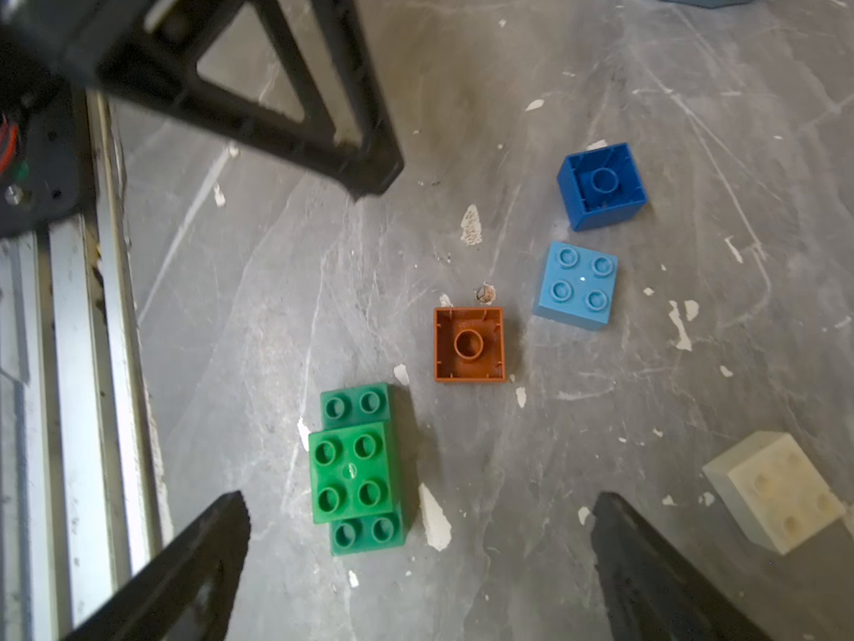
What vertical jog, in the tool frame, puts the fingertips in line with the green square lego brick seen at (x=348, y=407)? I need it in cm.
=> 4.0 centimetres down
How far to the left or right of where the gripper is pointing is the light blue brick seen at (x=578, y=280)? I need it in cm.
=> 7.8 centimetres to the right
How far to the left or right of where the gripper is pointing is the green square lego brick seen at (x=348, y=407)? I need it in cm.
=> 2.9 centimetres to the left
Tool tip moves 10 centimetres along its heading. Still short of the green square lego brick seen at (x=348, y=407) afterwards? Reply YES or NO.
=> NO
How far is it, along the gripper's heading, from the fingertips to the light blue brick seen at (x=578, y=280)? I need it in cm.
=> 10.9 centimetres
